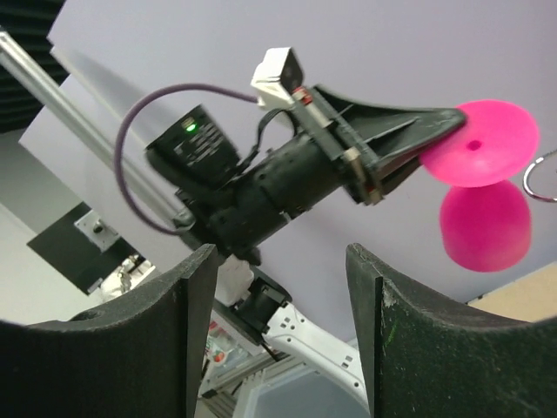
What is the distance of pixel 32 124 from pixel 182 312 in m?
1.025

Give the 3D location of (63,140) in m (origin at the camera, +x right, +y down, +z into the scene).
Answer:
(-0.563, -0.186, 0.863)

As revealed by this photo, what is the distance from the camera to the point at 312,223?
0.711m

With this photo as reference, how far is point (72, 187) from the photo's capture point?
93.3 cm

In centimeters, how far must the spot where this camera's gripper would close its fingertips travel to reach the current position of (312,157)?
13.1

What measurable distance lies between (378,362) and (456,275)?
66.7 centimetres

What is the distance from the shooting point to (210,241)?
310mm

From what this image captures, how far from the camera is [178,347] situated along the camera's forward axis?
9.3 centimetres

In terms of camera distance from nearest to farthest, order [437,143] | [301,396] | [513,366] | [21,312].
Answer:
[513,366]
[437,143]
[301,396]
[21,312]

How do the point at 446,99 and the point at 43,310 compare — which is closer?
the point at 446,99

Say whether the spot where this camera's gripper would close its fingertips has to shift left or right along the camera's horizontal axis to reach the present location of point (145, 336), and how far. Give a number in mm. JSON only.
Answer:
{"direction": "left", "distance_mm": 28}

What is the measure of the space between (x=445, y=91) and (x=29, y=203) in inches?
120.52

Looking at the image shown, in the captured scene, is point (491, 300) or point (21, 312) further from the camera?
point (21, 312)

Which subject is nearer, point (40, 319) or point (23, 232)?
point (40, 319)

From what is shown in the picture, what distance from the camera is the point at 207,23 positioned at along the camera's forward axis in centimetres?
59.0

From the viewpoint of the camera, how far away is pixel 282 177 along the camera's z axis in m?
0.269

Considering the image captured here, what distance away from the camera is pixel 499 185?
29.3cm

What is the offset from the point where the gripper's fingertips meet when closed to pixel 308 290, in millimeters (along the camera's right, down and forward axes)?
(57, 162, 642)

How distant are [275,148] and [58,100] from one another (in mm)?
398

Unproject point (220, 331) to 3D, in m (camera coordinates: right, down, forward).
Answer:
(-0.240, 0.443, 1.285)

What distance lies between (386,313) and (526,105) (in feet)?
1.949

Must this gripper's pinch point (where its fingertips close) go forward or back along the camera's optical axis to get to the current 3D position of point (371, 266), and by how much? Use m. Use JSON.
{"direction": "back", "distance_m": 0.038}

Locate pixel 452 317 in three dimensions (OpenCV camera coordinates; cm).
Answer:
(3.4, 2.1, 7.0)

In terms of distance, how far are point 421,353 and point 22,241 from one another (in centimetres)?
306.5

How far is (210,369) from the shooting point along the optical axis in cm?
123.9

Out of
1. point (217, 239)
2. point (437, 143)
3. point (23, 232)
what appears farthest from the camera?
point (23, 232)

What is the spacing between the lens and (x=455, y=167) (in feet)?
0.787
